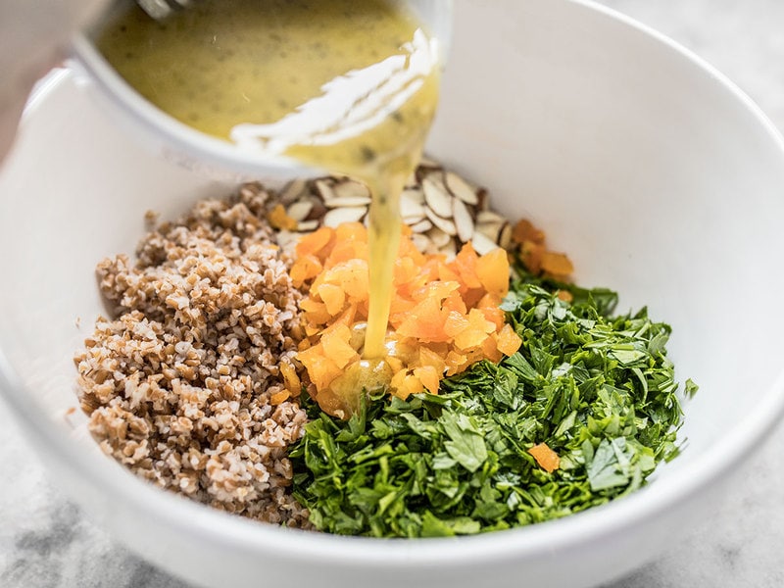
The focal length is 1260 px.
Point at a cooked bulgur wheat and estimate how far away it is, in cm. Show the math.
Position in the image: (201, 362)
Endpoints: (195, 206), (207, 503)
Size in the image = √((207 - 195)² + (503 - 206)²) = 297 px
Actual size ≈ 9.0 cm
Distance = focal length · actual size / size in the image = 1260 · 9.0 / 297 = 38.2 cm
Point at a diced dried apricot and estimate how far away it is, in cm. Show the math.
Position in the image: (494, 271)
Endpoints: (492, 250), (497, 295)
Size in the image = √((497 - 492)² + (295 - 250)²) = 45 px
Actual size ≈ 1.5 cm
Distance = focal length · actual size / size in the image = 1260 · 1.5 / 45 = 42.0 cm
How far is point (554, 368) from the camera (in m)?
0.393
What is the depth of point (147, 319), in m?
0.393
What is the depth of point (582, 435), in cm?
36.6
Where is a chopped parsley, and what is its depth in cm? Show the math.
Position in the image: (499, 425)
Endpoints: (305, 505), (669, 364)
Size in the image = √((669 - 305)² + (505 - 364)²) = 390 px
Actual size ≈ 11.5 cm
Distance = focal length · actual size / size in the image = 1260 · 11.5 / 390 = 37.2 cm
